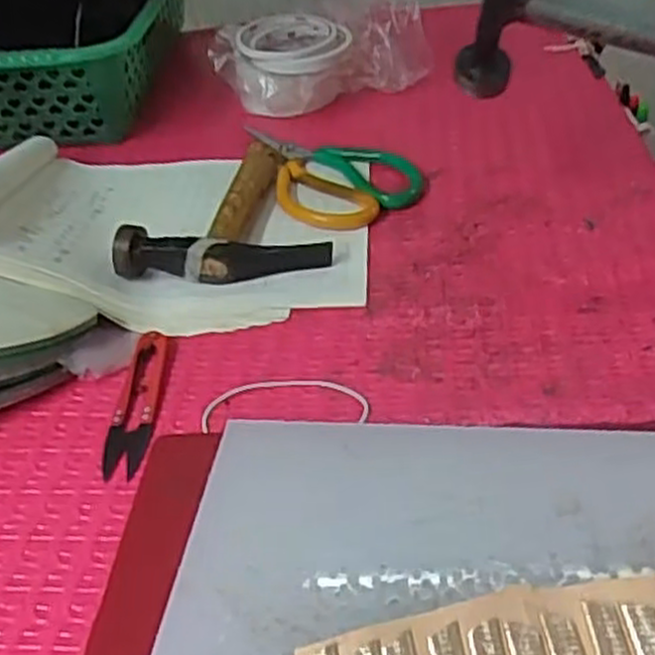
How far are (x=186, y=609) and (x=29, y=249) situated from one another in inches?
11.96

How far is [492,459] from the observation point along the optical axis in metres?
0.327

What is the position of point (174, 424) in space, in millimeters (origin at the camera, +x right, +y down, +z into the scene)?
(-81, 51, 422)

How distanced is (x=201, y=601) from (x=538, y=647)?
4.63 inches

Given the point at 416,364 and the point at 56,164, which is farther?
the point at 56,164

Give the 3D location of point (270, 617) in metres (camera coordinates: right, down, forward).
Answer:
(-0.020, 0.102, 0.280)

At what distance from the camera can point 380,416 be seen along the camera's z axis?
1.339ft

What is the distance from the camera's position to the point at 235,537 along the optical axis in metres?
0.308

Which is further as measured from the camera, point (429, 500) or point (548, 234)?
point (548, 234)

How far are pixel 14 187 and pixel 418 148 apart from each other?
37.1 centimetres

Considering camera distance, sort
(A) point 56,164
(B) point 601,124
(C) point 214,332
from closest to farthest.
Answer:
(C) point 214,332, (A) point 56,164, (B) point 601,124

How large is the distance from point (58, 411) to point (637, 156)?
44.1 centimetres

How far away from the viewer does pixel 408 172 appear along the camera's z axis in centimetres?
60.4

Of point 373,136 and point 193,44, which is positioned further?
point 193,44

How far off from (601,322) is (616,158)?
0.663ft

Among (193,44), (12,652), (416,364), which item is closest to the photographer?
(12,652)

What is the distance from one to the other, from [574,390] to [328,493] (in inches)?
6.05

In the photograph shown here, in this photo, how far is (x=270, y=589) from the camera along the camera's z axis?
0.948 feet

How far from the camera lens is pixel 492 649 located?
0.249 meters

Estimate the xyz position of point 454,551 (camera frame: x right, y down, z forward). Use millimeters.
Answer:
(47, 84, 296)

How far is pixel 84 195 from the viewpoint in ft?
1.996

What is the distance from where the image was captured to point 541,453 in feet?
1.065

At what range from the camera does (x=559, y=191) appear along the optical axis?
54.3 cm
